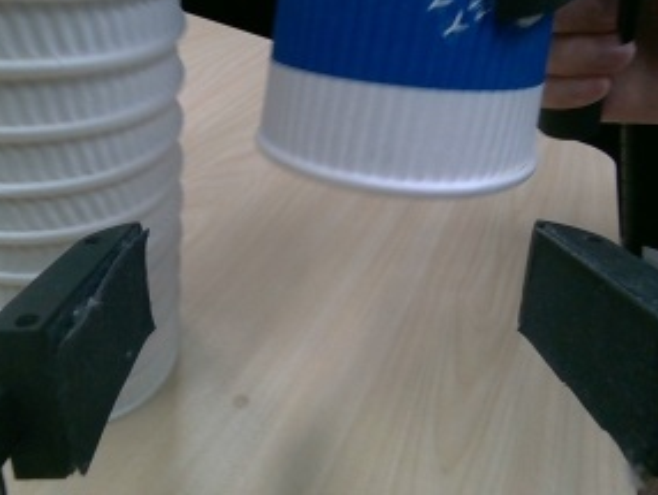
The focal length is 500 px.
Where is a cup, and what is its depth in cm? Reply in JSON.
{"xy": [403, 97], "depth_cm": 10.6}
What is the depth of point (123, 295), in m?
0.08
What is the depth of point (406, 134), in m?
0.11
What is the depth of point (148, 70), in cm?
12.0
